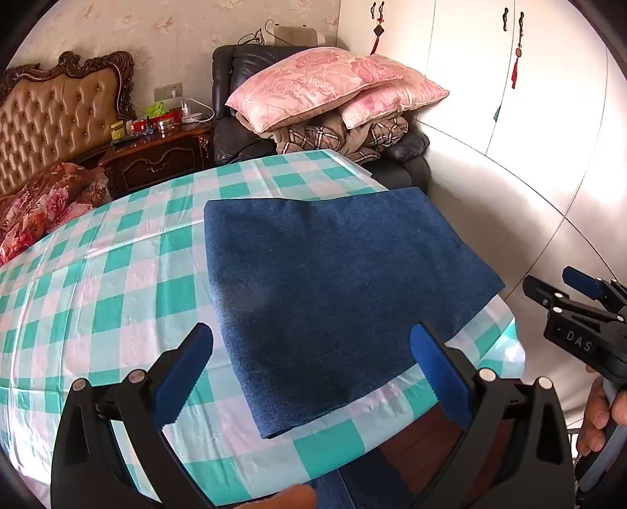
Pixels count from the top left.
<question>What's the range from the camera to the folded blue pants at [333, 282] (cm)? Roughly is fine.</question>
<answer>24 centimeters</answer>
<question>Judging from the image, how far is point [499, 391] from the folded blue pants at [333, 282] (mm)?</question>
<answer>197 millimeters</answer>
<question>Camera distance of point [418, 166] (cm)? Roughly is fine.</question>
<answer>92 centimeters</answer>
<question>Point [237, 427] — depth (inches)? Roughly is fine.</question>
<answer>6 inches</answer>
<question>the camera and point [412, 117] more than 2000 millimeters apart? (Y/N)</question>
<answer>N</answer>
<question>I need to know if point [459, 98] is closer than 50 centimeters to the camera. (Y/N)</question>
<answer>N</answer>
